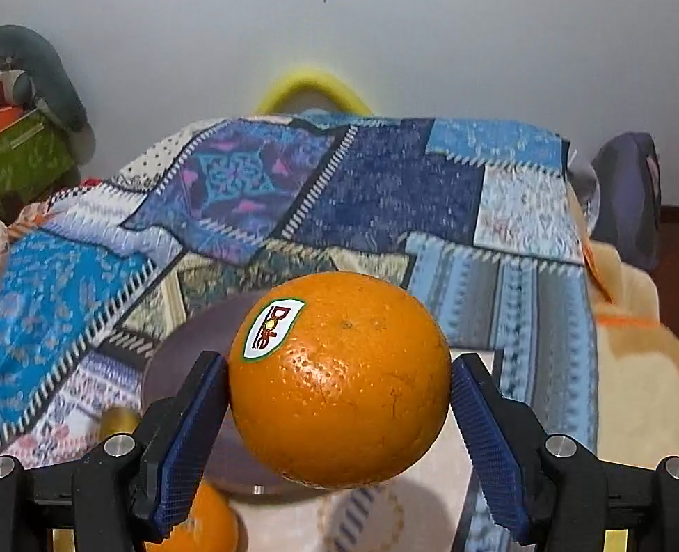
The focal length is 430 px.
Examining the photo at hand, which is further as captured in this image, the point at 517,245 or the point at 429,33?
the point at 429,33

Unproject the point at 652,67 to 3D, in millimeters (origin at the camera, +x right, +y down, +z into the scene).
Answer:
(1056, -682, 1030)

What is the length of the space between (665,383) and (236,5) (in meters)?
1.39

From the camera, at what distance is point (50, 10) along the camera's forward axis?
3.641 feet

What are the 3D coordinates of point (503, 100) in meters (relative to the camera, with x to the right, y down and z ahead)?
(0.524, -0.552, 1.220)

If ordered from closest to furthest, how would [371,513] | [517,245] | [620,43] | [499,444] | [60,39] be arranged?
[499,444] < [371,513] < [517,245] < [620,43] < [60,39]

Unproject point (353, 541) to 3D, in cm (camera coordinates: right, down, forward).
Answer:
(0.9, 15.9, 22.3)

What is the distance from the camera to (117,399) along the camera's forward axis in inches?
11.98

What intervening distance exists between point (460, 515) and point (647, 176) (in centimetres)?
130.5

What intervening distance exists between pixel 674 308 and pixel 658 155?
22.72 inches

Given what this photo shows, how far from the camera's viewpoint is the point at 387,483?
251 millimetres

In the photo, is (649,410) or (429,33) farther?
(429,33)

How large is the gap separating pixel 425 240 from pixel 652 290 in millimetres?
292

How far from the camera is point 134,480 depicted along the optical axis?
6.6 cm

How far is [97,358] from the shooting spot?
339 millimetres

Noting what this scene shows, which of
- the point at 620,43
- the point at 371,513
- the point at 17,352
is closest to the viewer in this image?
the point at 371,513

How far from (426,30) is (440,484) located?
1.24m

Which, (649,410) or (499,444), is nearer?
(499,444)

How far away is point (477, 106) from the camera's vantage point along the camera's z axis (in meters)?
1.25

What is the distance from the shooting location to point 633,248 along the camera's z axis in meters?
1.11

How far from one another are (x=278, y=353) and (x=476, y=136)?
529 mm

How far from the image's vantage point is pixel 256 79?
4.174 ft

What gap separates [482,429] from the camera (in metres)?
0.09
